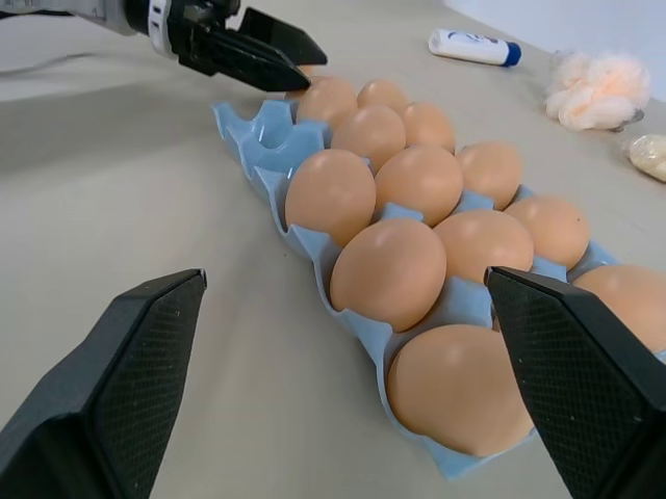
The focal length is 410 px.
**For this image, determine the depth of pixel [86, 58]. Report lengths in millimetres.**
348 millimetres.

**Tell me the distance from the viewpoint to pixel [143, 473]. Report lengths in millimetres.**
67 millimetres.

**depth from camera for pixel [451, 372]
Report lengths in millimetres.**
132 millimetres.

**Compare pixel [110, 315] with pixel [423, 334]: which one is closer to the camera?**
Pixel [110, 315].

